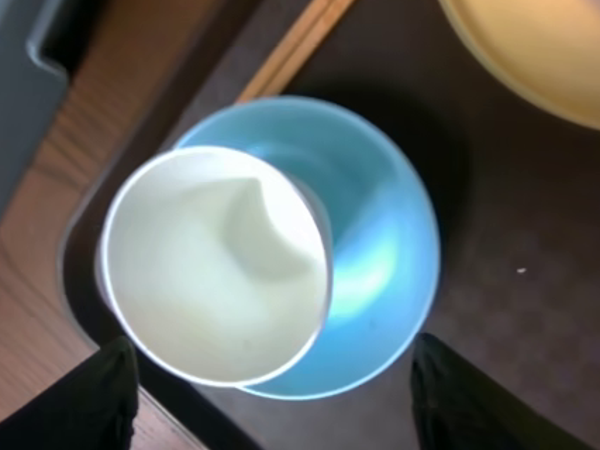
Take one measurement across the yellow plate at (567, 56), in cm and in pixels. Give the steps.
Real size ~ 4.9 cm
Endpoints: (542, 106), (596, 2)
Apparent size = sqrt((596 - 542)**2 + (106 - 2)**2) = 117 px
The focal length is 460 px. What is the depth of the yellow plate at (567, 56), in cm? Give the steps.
Distance = focal length * real size / apparent size = 460 * 4.9 / 117 = 19.3 cm
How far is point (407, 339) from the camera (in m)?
0.17
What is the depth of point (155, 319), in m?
0.16
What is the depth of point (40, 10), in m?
0.20
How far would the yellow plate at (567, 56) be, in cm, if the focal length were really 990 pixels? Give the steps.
Distance = focal length * real size / apparent size = 990 * 4.9 / 117 = 41.5 cm
